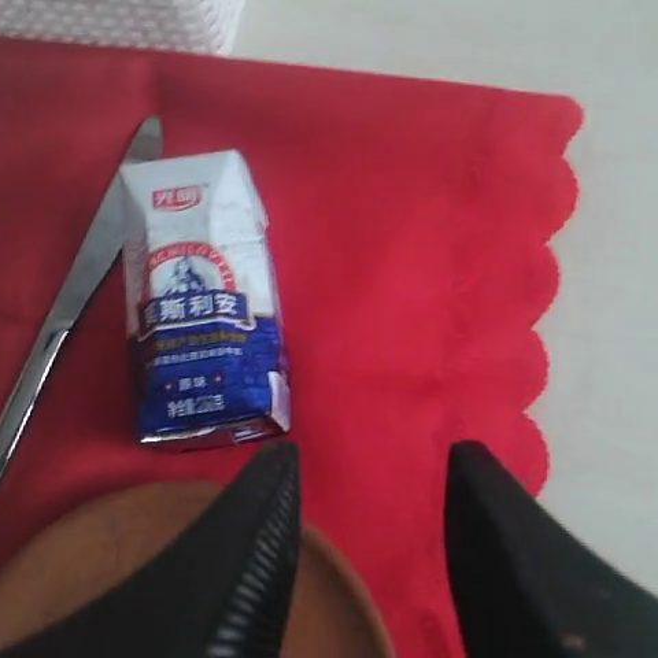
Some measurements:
aligned with the white lattice basket @ [198, 26] within 5 cm? Nope
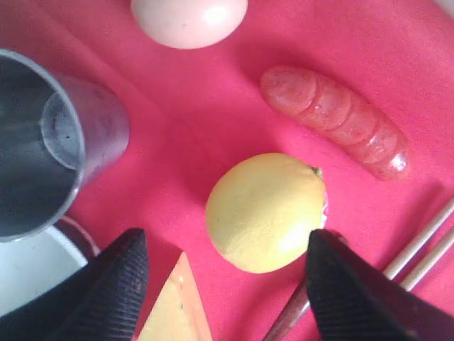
aligned with the cup @ [65, 126] within 5 cm? Nope
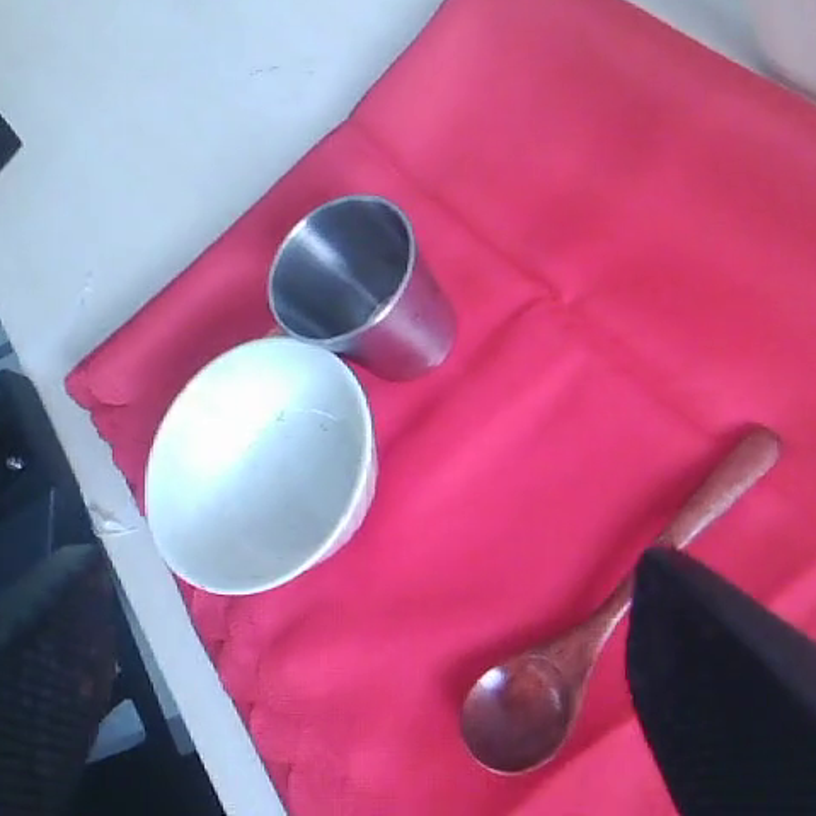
aligned with the cup @ [355, 292] within 2.3 cm? Nope
